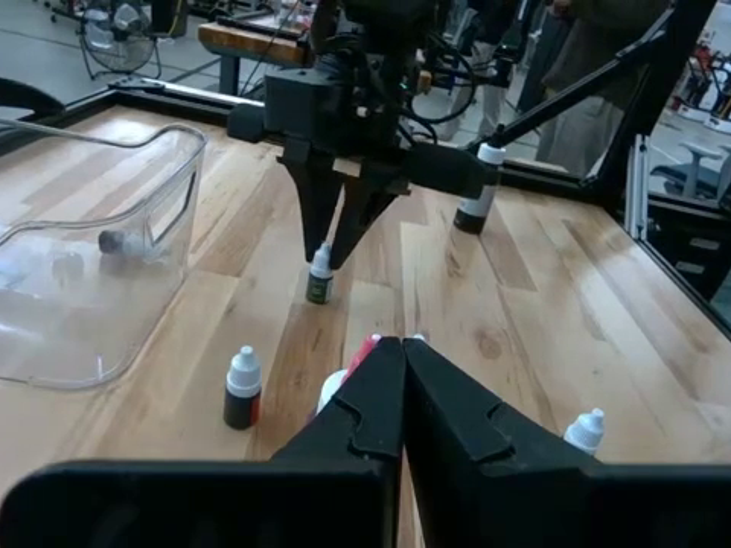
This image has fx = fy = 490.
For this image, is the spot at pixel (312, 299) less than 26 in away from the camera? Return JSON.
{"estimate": true}
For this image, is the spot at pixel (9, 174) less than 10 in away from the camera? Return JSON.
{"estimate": false}
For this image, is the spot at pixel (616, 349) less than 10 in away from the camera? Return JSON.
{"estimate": false}
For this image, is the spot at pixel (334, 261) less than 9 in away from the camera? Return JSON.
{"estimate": false}
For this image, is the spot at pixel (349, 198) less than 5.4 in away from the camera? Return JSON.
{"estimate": false}
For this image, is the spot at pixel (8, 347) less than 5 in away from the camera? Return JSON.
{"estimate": false}
